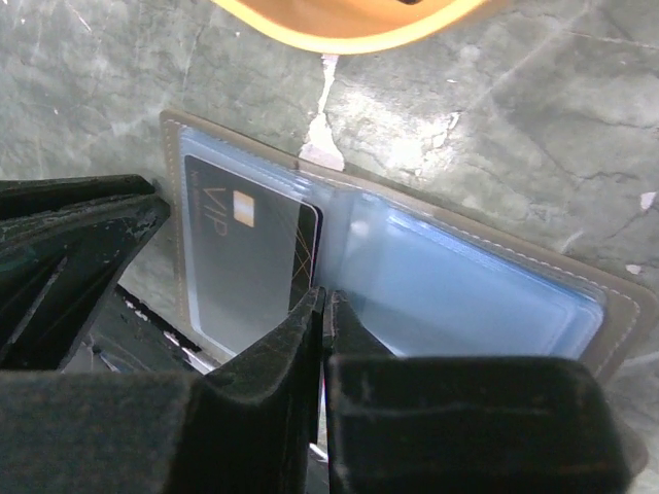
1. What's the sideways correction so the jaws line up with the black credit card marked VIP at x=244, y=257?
1.3 in left
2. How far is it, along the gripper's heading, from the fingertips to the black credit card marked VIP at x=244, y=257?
0.9 in
